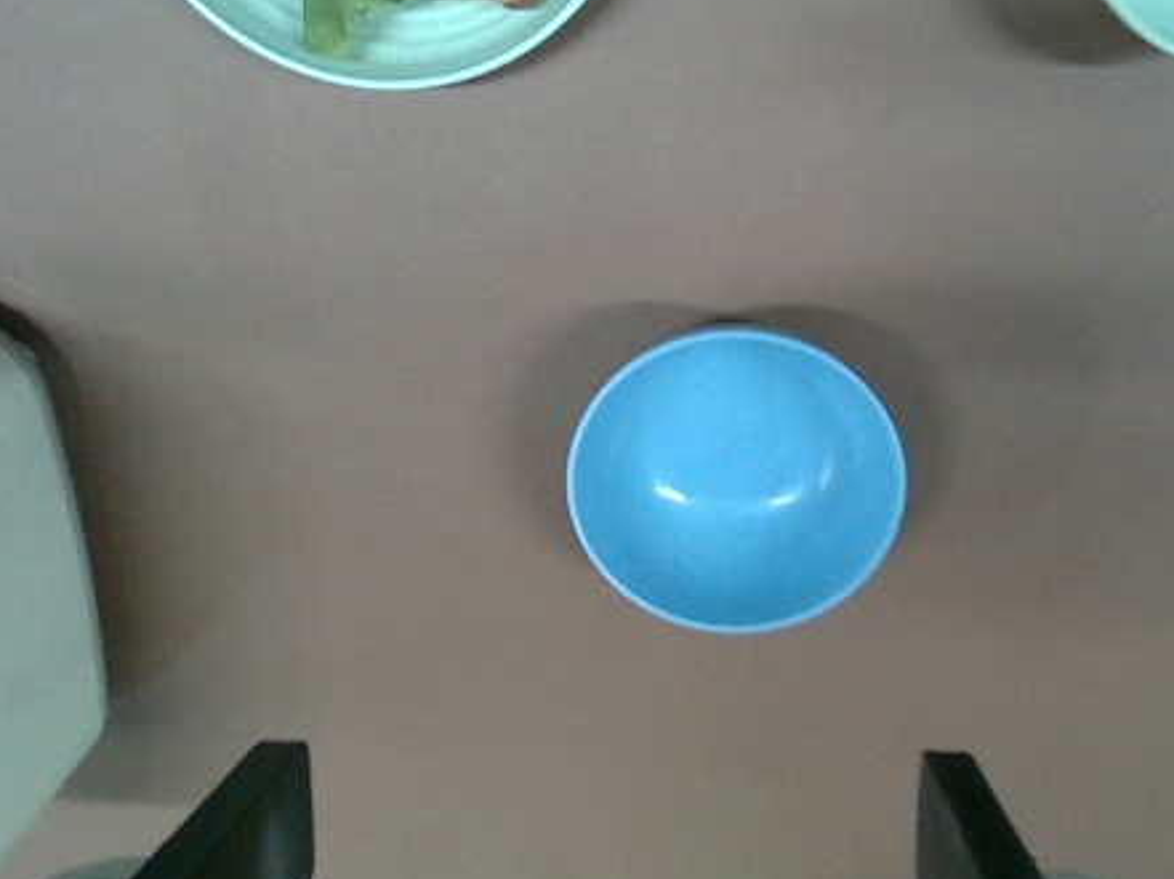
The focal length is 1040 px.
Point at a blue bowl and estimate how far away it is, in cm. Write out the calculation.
Position in the image: (736, 464)
Endpoints: (624, 370), (850, 596)
Apparent size = sqrt((850 - 624)^2 + (596 - 370)^2) = 320 px
True size ≈ 13.3 cm
Depth = focal length * true size / apparent size = 1040 * 13.3 / 320 = 43.2 cm
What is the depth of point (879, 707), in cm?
52.1
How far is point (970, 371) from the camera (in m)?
0.447
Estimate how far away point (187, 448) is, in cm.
47.6
